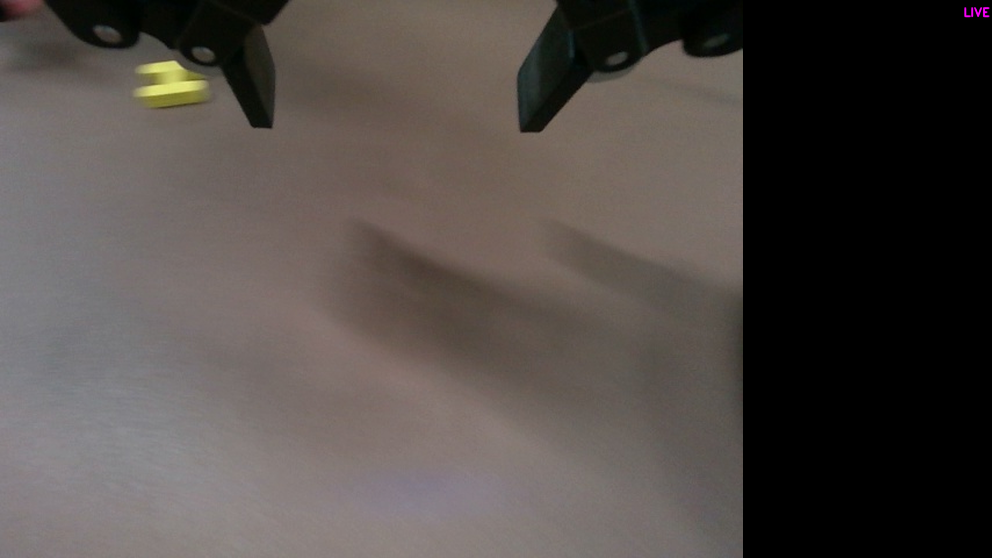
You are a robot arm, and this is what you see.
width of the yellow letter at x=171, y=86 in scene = 4.1 centimeters.
